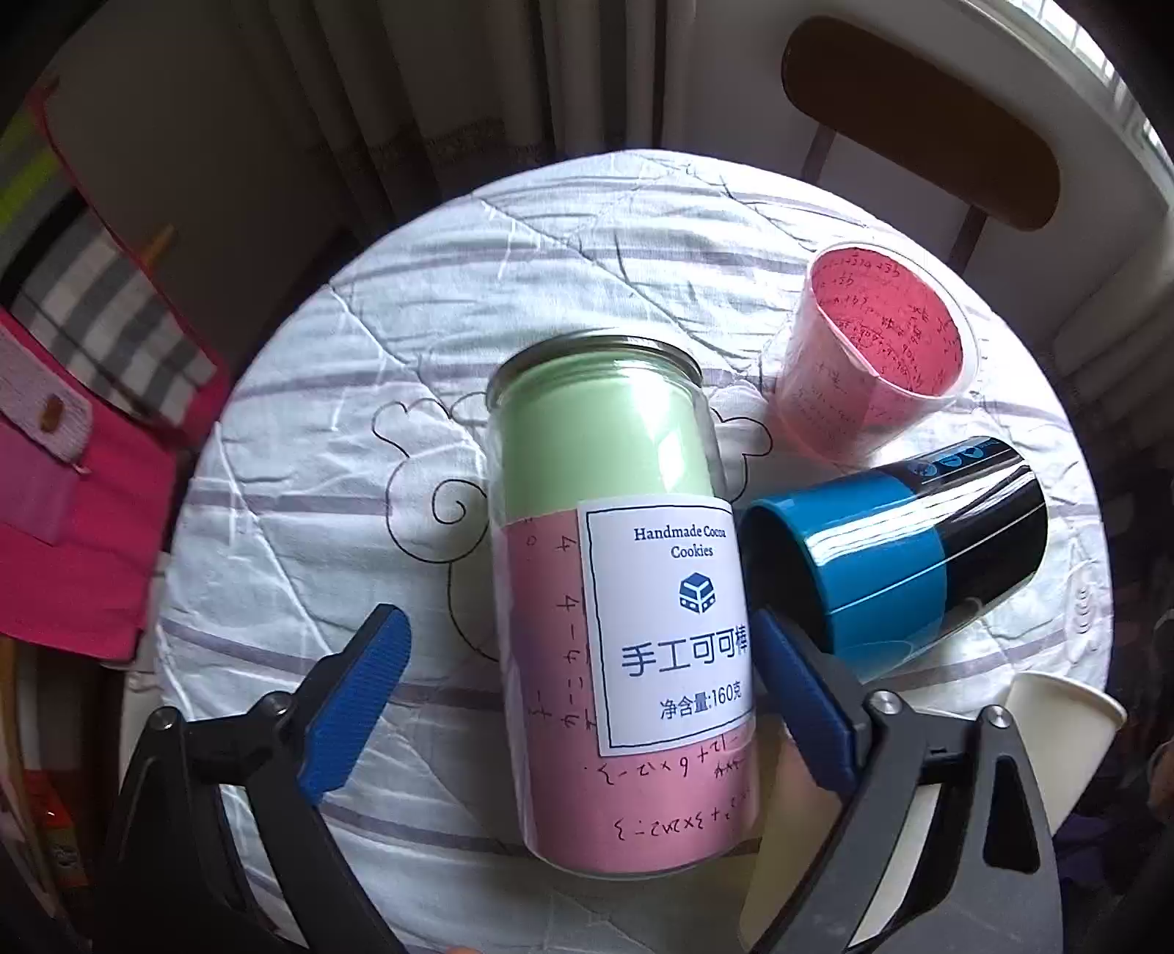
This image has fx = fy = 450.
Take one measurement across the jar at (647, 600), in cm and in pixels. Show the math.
Actual size ≈ 5.8 cm
Endpoints: (497, 613), (743, 593)
Size in pixels = √((743 - 497)² + (613 - 593)²) = 247 px
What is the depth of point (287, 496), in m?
0.17
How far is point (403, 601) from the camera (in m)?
0.15
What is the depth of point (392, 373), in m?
0.18
